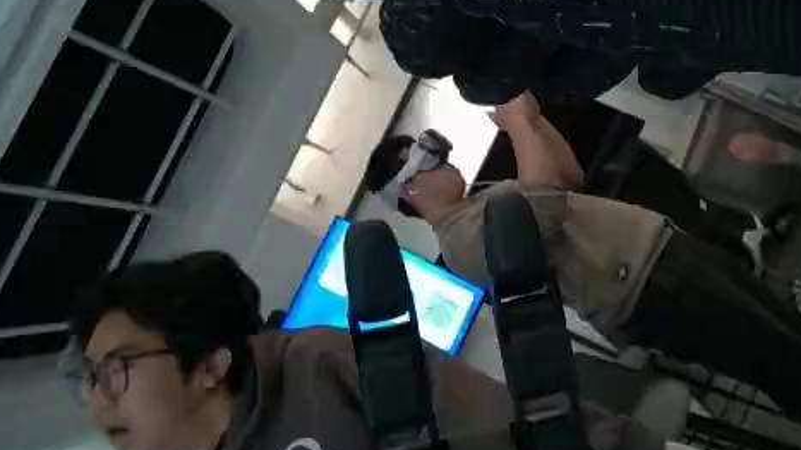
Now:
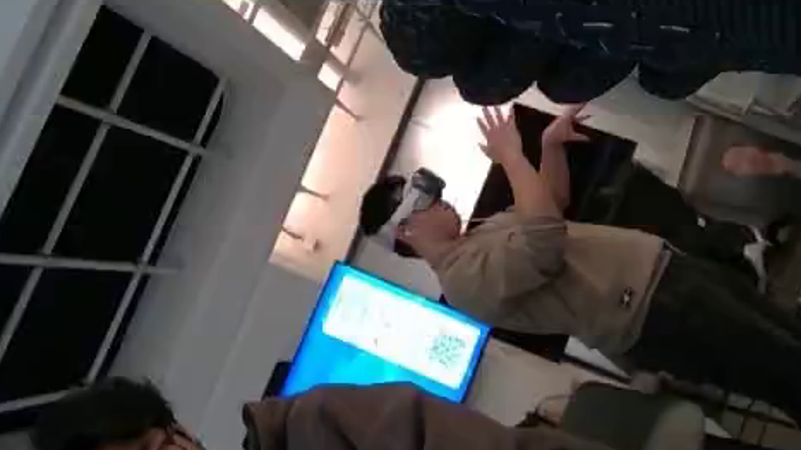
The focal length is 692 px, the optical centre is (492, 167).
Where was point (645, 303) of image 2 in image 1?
[642, 279]
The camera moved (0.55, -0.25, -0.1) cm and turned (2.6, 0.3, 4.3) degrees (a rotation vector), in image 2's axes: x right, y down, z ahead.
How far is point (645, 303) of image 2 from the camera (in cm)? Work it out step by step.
Same point in image 1: (642, 279)
Lens distortion: small
Without the rotation = (642, 279) rotated by (-2.6, -0.3, -4.3) degrees = (649, 300)
Disparity in x = 649 - 645 = 4 px, too small to triangulate
Depth by eye ≈ 127.9 cm
